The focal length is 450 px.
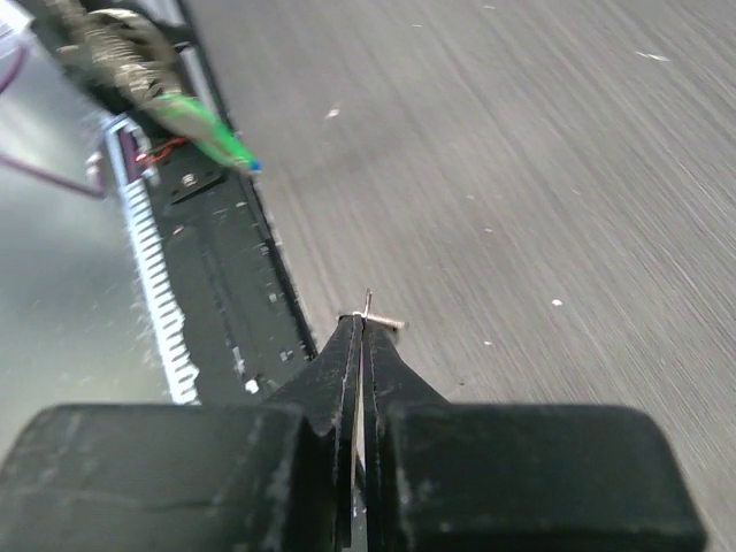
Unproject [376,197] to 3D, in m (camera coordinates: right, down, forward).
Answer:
(0.006, -0.071, 0.409)

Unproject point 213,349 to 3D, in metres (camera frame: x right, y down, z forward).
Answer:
(-0.139, 0.065, 0.399)

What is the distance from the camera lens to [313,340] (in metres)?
0.38

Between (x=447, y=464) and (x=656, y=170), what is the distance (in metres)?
0.41

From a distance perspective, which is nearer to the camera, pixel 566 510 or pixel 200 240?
pixel 566 510

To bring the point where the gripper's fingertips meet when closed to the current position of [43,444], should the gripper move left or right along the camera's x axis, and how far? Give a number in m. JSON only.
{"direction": "left", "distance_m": 0.020}

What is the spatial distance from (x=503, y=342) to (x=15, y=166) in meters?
0.58

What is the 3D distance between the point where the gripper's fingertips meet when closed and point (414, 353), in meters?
0.22

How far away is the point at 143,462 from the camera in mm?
31

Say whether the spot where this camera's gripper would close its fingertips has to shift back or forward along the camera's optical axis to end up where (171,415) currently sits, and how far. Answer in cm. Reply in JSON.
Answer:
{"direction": "back", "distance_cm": 11.6}

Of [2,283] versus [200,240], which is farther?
[2,283]

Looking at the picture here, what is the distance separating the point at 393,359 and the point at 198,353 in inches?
13.38

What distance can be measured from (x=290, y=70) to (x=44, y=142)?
12.33 inches

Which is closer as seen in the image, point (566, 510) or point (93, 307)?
point (566, 510)

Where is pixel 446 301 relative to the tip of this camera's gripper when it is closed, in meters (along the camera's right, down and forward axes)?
(0.065, 0.003, 0.217)

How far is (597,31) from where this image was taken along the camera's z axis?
0.41 metres

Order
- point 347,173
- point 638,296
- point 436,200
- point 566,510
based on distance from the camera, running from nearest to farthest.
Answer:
point 566,510, point 638,296, point 436,200, point 347,173

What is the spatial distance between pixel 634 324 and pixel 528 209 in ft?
0.39

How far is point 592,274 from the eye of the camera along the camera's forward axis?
0.35 meters

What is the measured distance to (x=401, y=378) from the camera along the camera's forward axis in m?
0.09

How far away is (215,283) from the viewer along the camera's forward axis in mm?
419

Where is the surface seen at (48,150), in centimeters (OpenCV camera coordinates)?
(-37.8, -14.8, 52.4)

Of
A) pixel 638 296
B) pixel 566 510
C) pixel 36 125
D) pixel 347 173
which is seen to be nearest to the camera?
pixel 566 510

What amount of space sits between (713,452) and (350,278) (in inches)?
11.31

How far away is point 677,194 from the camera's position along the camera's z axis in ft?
1.15

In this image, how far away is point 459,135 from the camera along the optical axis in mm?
408

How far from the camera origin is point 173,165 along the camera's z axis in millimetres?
466
